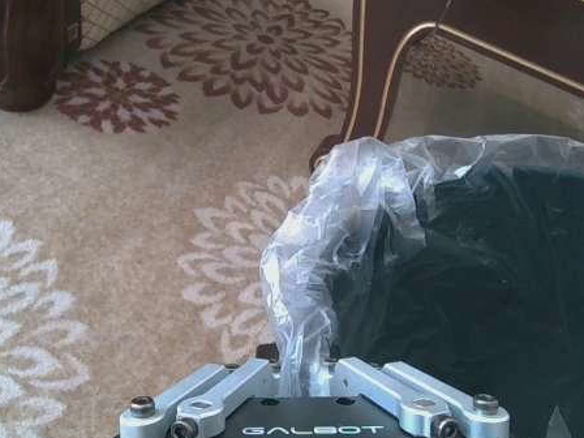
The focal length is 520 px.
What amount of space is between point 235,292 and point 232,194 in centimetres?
18.8

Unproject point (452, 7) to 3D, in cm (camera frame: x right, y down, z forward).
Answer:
(20.1, -26.6, 65.9)

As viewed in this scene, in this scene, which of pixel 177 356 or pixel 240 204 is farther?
pixel 240 204

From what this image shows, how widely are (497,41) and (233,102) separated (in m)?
0.49

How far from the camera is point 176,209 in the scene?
757 mm

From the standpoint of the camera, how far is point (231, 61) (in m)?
1.08

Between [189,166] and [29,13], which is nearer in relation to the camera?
[29,13]

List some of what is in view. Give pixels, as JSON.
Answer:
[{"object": "bin", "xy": [501, 293]}]

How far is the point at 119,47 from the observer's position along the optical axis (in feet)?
3.29

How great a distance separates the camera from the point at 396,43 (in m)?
0.71

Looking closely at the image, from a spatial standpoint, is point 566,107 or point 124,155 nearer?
point 124,155

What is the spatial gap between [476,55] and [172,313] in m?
1.21

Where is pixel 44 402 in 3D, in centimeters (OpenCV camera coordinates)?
(-25.9, 19.2, 51.9)

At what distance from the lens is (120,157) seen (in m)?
0.80

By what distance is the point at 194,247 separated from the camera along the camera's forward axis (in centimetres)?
71.7

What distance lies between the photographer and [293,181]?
34.47 inches

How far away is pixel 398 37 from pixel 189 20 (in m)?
0.61

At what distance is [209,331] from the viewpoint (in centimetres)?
63.1
